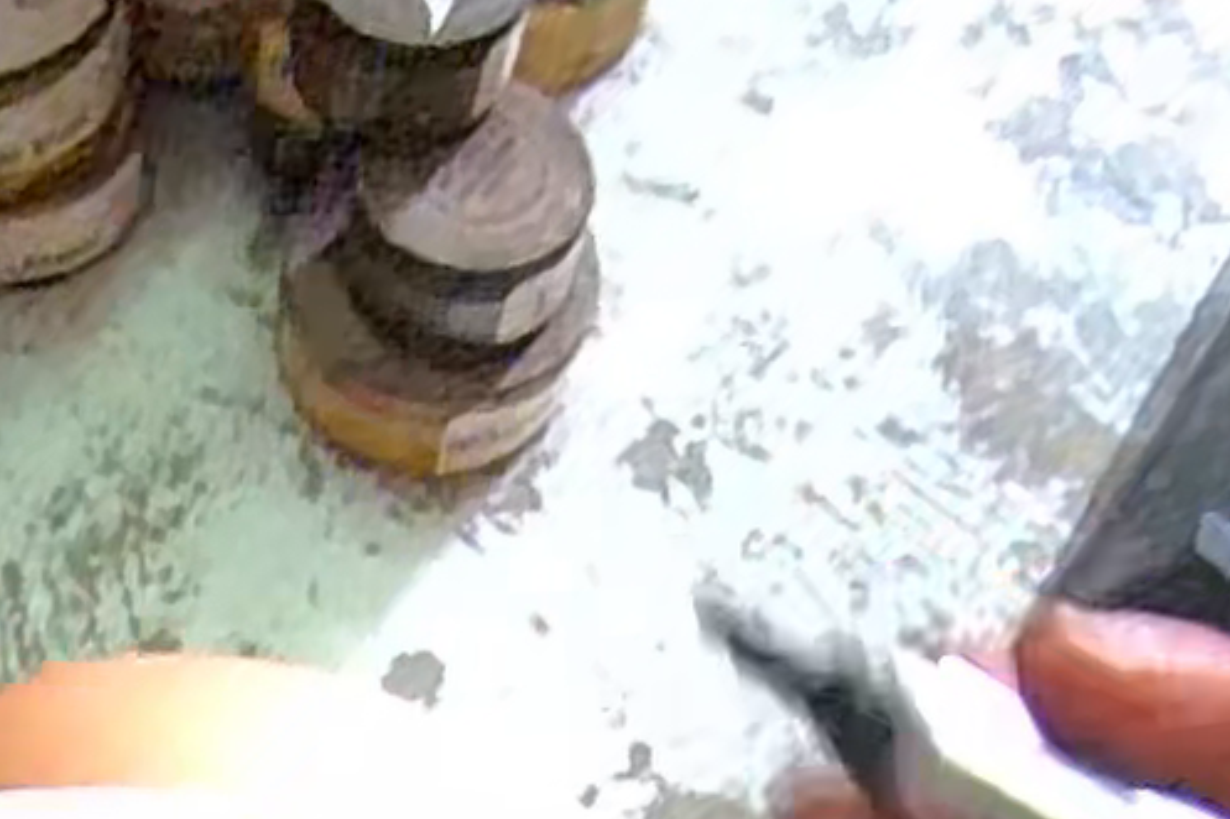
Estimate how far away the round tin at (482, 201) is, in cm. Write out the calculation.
Endpoints: (513, 85), (512, 345)
Real span ≈ 7.6 cm
Span in the image = √((513 − 512)² + (345 − 85)²) = 260 px
Focal length ≈ 1800 px
Distance = focal length × real span / span in the image = 1800 × 7.6 / 260 = 52.6 cm
